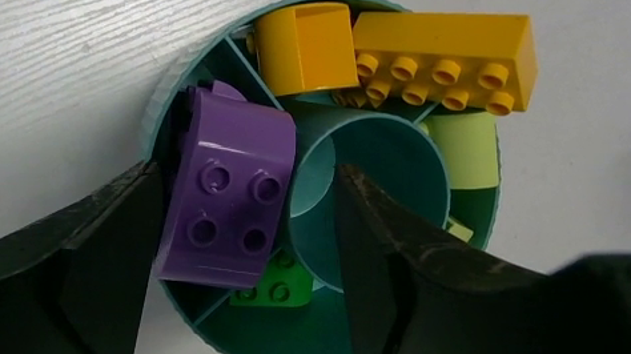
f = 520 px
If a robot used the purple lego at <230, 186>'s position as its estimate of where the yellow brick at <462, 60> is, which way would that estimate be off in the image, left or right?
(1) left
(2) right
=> 1
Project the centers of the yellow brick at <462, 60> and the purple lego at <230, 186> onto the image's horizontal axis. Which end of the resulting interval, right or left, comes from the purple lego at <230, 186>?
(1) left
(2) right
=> 1
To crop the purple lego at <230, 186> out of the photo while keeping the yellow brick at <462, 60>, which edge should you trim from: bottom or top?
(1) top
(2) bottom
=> 2
